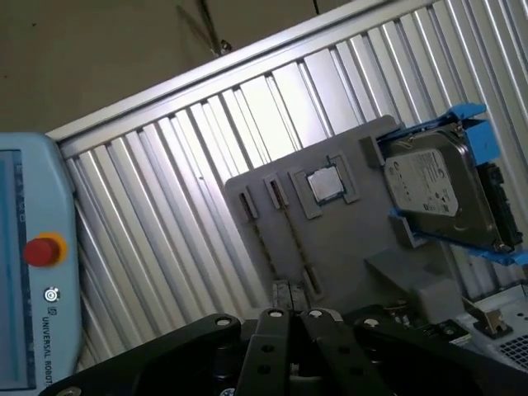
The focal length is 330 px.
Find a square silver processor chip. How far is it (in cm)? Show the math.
Location: (325, 181)
Endpoints: (320, 169), (331, 198)
Apparent size = √((331 - 320)² + (198 - 169)²) = 31 px
Real size ≈ 3.4 cm
Distance from the camera = focal length · real size / apparent size = 330 · 3.4 / 31 = 36.2 cm
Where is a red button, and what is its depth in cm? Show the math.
Location: (41, 251)
Endpoints: (41, 238), (41, 266)
Apparent size = 266 - 238 = 28 px
Real size ≈ 2.8 cm
Distance from the camera = focal length · real size / apparent size = 330 · 2.8 / 28 = 33.0 cm
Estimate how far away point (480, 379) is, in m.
0.080
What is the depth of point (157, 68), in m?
1.129
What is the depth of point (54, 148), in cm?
34.3
